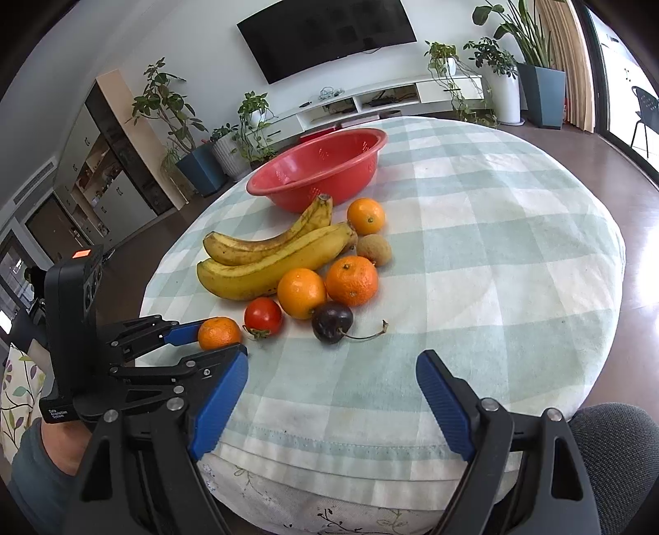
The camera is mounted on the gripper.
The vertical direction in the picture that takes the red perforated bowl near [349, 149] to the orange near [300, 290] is down.
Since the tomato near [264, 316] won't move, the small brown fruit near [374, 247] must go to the left in the image to meet it.
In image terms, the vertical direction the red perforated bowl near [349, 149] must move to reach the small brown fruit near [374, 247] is down.
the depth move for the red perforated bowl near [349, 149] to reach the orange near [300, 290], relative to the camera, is closer
